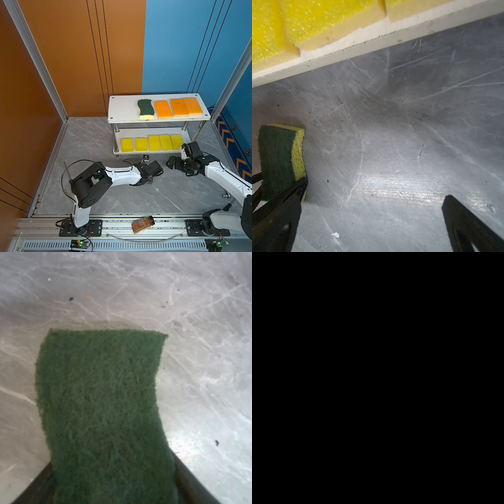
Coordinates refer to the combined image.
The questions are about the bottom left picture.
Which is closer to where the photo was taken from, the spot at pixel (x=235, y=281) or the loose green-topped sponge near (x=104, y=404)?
loose green-topped sponge near (x=104, y=404)
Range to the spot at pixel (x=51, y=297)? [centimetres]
9.8
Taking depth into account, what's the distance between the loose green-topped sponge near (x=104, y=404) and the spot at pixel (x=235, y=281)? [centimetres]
12.5
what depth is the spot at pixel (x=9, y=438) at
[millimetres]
94
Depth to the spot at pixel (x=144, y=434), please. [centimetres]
7.5
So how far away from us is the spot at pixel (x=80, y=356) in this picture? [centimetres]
7.5
